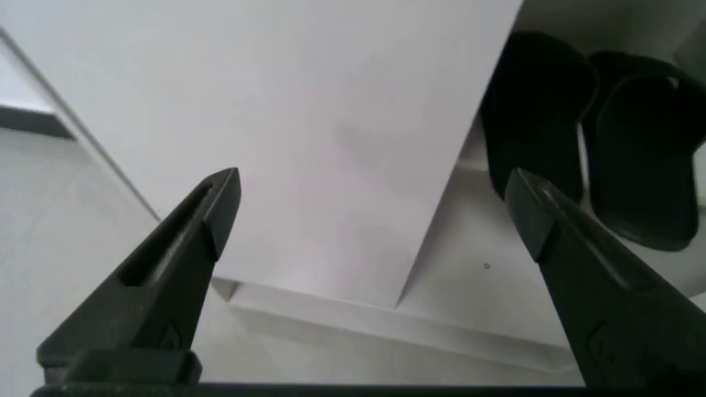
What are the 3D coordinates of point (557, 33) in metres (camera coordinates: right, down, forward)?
(0.196, -0.157, 0.341)

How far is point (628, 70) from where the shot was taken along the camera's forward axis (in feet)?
0.974

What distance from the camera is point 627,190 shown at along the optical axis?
0.266m

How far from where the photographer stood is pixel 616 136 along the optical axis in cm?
28.1

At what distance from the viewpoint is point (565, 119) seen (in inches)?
11.79

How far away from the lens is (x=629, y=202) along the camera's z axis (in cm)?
26.2

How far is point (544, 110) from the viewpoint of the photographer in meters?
0.304

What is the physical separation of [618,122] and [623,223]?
83 mm

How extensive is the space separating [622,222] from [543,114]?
0.343 feet

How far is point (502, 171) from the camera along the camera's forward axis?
0.951ft

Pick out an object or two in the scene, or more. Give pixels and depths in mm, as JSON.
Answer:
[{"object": "black slippers", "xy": [629, 154], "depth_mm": 275}]

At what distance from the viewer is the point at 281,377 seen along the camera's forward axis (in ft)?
1.717

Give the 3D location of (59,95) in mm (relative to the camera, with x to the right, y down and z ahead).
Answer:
(-239, -84, 292)
